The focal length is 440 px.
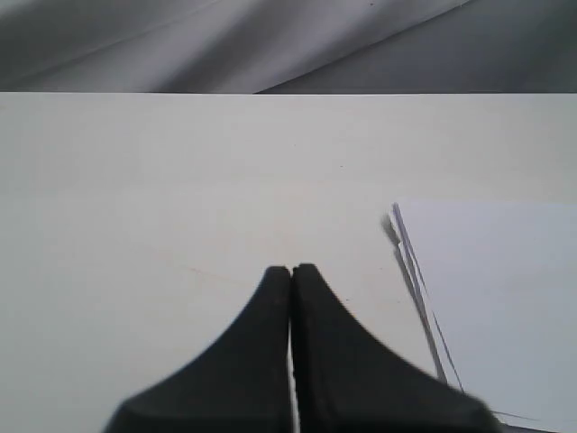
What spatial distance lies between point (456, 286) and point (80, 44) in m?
0.764

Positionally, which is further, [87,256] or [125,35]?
[125,35]

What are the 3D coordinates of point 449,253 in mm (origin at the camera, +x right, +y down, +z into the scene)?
(139, 49, 383)

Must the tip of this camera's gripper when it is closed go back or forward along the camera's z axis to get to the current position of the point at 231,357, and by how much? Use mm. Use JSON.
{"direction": "back", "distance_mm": 48}

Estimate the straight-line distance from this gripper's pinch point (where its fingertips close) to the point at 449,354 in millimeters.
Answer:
234

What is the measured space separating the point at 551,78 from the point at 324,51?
53.5cm

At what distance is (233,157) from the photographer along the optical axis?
522 millimetres

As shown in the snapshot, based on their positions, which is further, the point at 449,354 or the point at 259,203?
the point at 259,203

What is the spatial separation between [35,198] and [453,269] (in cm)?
40.0

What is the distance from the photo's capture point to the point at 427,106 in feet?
2.121

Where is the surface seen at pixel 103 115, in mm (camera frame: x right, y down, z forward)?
(-246, -108, 599)

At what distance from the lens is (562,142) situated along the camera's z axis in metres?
0.564

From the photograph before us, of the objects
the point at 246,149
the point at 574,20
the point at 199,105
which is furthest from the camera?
the point at 574,20

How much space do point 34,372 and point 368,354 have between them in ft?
0.990

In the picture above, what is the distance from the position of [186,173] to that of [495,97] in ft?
1.574

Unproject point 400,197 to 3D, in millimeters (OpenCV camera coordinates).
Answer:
(119, 1, 466)

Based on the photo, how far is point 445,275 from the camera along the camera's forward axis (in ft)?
1.197

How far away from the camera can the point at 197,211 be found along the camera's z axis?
437mm

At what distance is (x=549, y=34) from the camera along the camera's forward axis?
3.182 feet

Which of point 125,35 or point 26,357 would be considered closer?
point 26,357

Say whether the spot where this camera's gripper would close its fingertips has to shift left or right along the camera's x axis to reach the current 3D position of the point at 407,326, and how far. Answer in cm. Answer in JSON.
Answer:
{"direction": "right", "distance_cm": 8.7}

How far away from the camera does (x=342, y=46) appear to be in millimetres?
929

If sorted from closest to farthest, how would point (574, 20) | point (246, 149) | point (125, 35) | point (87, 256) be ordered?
1. point (87, 256)
2. point (246, 149)
3. point (125, 35)
4. point (574, 20)

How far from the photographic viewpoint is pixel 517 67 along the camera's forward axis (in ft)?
3.318

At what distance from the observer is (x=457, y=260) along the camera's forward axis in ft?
1.241

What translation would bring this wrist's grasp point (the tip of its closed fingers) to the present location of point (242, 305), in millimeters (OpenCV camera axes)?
(-36, 52, 224)
